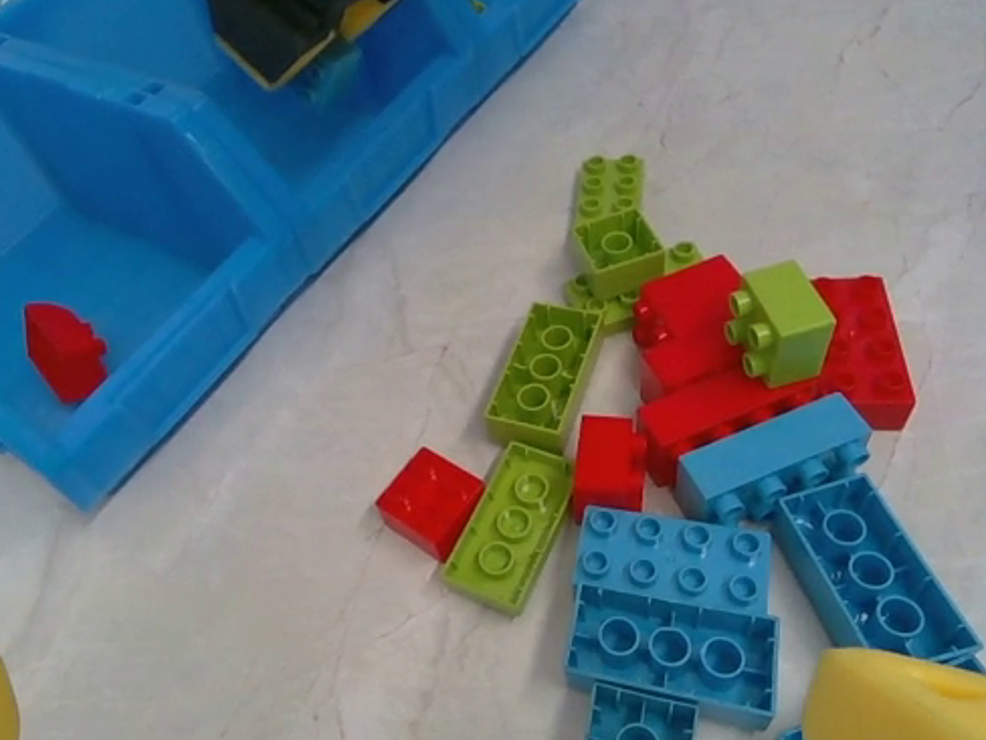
### If this photo were printed mirror-reversed across a two-page spread, which page would the studs-up blue brick at pixel <734, 480> be on, left or right?
left

### Suppose a robot drags the studs-up blue brick at pixel <734, 480> a little to the left. Relative to the image, is that toward the centre or away from the centre?
toward the centre

### In normalised coordinates running from -1 at the left edge to +1 at the right edge, is the light blue brick at pixel <653, 557>'s horizontal coordinate negative or positive?
positive

